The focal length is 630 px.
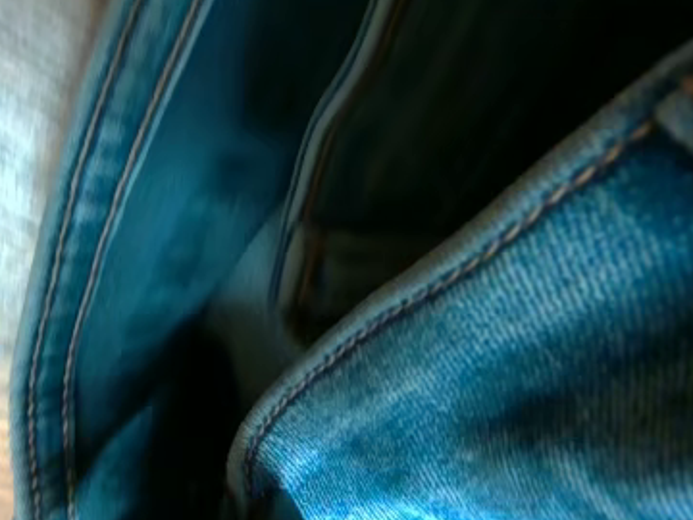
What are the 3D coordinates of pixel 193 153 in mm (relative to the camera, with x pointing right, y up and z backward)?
(-23, 16, -94)

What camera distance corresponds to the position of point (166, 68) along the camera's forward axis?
3.34 inches

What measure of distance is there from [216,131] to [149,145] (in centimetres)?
1.0

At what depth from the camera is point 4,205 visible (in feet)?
0.303

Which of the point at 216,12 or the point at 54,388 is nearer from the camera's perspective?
the point at 216,12

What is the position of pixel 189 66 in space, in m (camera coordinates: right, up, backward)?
(-0.022, 0.027, -0.086)

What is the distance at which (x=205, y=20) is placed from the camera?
83mm

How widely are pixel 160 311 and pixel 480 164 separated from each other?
59mm

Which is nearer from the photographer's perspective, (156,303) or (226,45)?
(226,45)

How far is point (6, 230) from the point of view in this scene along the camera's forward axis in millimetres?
95

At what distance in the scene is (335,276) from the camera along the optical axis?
0.104 metres

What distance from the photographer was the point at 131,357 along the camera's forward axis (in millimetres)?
111

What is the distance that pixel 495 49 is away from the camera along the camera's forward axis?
0.095 metres

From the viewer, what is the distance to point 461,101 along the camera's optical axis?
0.098m

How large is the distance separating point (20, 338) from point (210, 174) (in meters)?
0.050

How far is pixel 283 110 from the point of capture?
3.73 inches

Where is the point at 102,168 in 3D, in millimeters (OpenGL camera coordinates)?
(-37, 14, -91)

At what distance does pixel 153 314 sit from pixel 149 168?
29 millimetres

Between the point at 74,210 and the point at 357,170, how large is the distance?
0.045m
